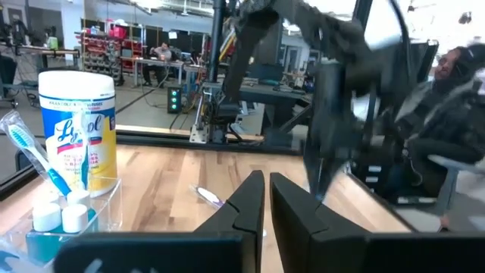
[request] Is the gripper more to the left than the holder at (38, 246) is?
1: Yes 2: No
[reply] 2: No
[request] Quick one: fingertip distance to the toothbrush at (23, 139)?
1: 0.59m 2: 0.33m
[reply] 2: 0.33m
[request] In the approach direction, what's the distance between the fingertips and the holder?
1: 0.06m 2: 0.19m 3: 0.10m
[reply] 3: 0.10m
